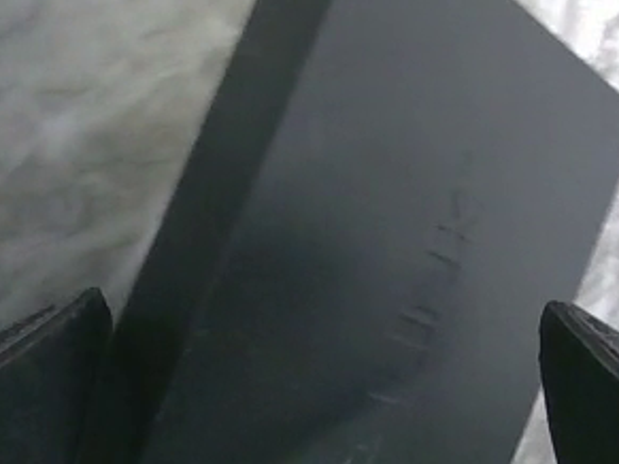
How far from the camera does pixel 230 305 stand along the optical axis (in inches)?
5.58

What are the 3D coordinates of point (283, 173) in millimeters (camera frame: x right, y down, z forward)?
(-4, -10, 143)

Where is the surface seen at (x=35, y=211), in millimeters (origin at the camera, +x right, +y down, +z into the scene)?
(-47, -4, 146)

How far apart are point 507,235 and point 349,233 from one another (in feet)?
0.146

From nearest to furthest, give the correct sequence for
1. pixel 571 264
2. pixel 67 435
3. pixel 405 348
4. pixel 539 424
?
1. pixel 67 435
2. pixel 405 348
3. pixel 571 264
4. pixel 539 424

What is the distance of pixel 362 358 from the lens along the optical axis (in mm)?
162

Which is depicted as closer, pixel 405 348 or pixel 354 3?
pixel 354 3

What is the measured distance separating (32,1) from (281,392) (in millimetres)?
80

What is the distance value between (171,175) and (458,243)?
0.060 meters

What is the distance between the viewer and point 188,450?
5.62 inches

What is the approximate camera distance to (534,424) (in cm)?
24.4

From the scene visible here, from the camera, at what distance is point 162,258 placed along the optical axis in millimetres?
154

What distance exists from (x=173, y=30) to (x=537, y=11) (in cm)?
10.1

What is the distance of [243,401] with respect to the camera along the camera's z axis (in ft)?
0.483

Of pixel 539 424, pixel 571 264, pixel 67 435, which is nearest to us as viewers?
pixel 67 435

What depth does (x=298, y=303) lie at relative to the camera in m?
0.150

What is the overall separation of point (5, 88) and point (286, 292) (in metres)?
0.058

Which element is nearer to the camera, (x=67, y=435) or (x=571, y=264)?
(x=67, y=435)

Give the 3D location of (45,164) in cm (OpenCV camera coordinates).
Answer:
(-4.5, -1.2, 14.5)

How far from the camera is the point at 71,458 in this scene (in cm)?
13.9

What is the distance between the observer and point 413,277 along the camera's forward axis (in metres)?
0.166
